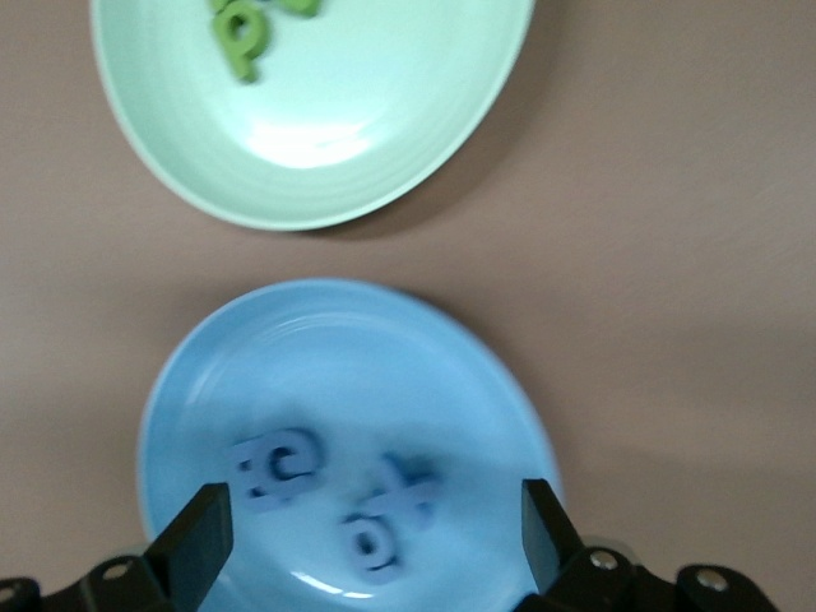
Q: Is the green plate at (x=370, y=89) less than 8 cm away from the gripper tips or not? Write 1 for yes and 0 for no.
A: 0
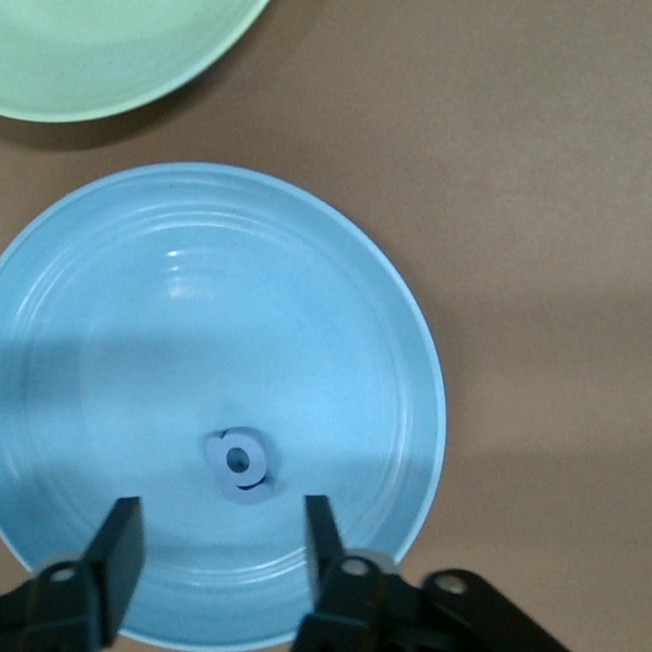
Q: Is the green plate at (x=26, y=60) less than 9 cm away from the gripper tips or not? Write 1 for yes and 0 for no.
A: 0
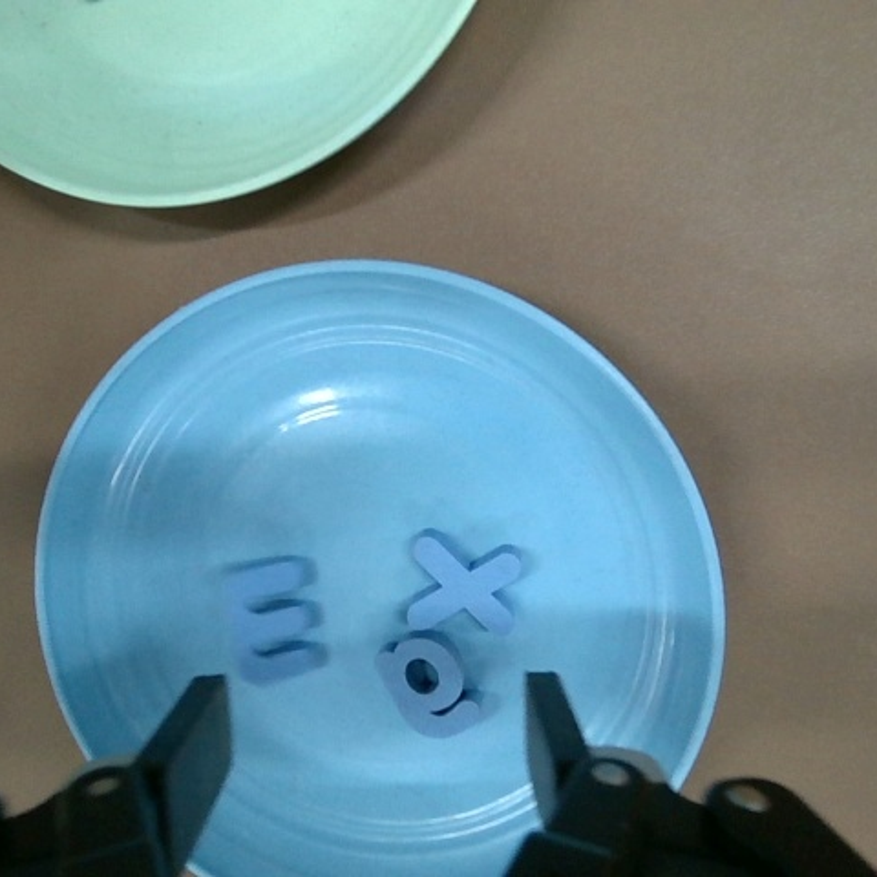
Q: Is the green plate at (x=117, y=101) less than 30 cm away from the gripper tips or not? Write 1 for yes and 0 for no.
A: 1
